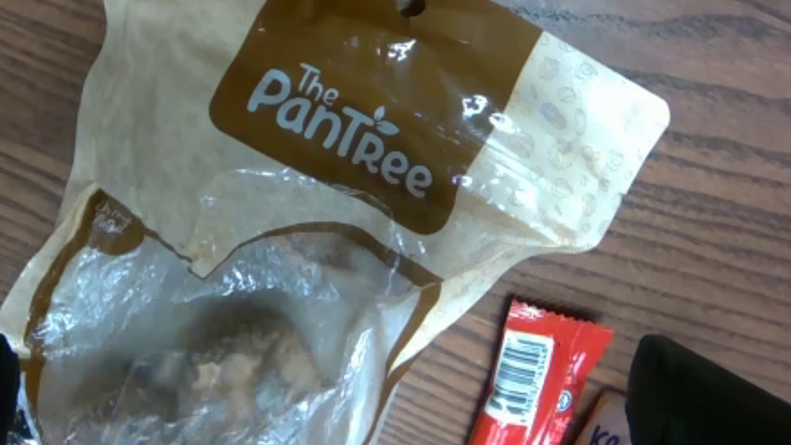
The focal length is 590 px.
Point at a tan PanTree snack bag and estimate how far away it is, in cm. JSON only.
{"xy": [355, 141], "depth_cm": 15.4}
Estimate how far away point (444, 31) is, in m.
0.156
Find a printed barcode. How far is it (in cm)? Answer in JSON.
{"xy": [527, 348], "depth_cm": 18.8}
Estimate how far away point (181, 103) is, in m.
0.156
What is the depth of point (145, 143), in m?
0.163
